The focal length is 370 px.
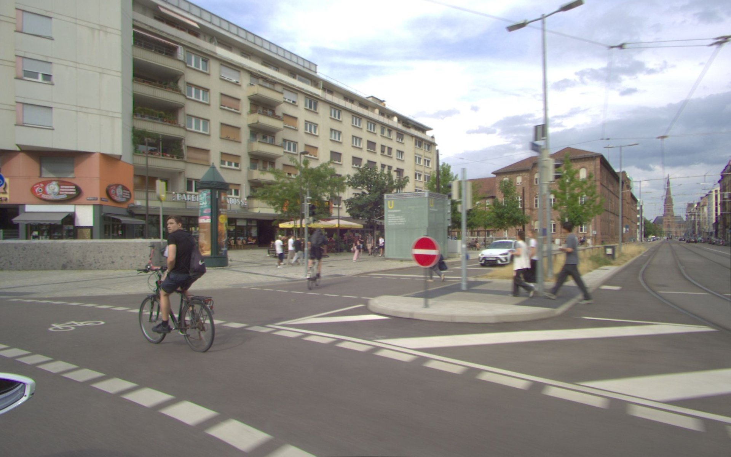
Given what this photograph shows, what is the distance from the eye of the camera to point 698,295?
9997 millimetres

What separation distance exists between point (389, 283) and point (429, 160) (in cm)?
5747

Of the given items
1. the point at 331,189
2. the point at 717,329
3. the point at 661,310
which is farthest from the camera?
the point at 331,189

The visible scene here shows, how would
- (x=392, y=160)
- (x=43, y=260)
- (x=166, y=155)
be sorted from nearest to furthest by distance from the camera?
(x=43, y=260)
(x=166, y=155)
(x=392, y=160)

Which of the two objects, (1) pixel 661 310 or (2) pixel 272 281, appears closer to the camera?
(1) pixel 661 310

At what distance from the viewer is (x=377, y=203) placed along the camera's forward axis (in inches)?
1347

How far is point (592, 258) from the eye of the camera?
19.4 m

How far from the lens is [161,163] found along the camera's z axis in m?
31.0

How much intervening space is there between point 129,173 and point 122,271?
14.6 metres

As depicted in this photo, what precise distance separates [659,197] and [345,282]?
41794 millimetres

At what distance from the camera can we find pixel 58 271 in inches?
679

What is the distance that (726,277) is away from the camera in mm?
14496

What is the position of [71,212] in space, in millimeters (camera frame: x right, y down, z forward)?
(-19494, -1481, 24703)

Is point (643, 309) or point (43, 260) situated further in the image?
point (43, 260)

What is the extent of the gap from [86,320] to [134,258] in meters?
12.7

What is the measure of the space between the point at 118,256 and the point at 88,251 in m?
1.45

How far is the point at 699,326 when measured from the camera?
21.4 ft

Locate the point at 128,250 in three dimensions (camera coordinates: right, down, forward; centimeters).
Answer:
(-1190, 71, 1874)

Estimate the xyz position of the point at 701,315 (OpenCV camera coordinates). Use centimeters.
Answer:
(668, 154, 746)

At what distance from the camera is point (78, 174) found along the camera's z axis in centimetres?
2507

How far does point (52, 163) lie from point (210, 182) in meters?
13.9

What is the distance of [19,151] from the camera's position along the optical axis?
24717 mm

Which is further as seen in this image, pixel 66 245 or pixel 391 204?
pixel 391 204
